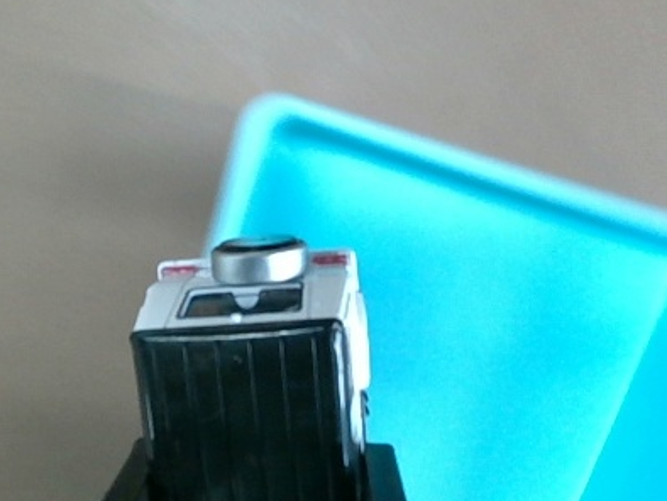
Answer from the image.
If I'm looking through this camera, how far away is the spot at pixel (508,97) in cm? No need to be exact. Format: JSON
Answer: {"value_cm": 33}
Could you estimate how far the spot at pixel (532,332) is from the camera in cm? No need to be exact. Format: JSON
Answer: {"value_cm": 36}
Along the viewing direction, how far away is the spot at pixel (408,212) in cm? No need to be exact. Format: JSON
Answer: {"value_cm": 34}
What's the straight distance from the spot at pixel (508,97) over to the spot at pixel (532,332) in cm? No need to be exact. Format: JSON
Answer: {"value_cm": 13}
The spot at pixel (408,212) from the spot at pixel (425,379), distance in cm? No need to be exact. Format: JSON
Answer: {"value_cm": 9}
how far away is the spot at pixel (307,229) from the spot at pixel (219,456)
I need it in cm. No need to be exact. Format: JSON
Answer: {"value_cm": 21}
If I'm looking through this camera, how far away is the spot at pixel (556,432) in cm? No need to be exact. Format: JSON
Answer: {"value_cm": 37}
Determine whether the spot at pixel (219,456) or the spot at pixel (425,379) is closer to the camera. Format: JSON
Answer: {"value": "spot at pixel (219,456)"}
